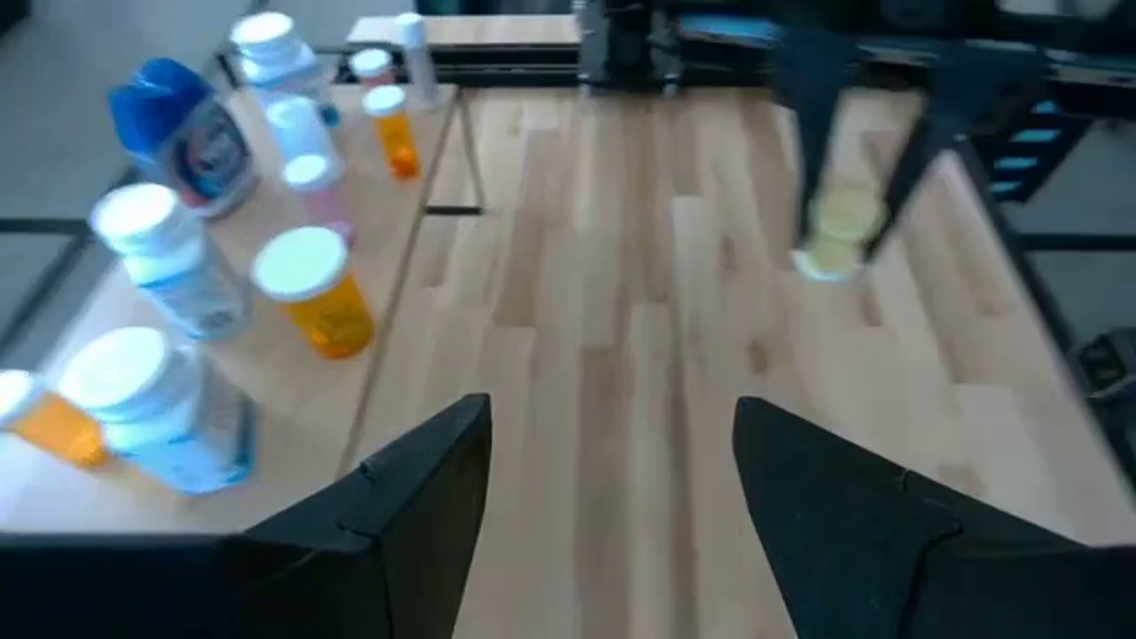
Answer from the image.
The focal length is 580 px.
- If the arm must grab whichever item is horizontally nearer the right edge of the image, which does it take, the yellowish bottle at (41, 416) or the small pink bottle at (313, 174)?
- the small pink bottle
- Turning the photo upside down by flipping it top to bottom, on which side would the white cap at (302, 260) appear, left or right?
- left
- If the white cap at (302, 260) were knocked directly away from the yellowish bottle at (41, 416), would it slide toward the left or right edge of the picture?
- right
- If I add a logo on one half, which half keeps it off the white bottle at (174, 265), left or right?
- right
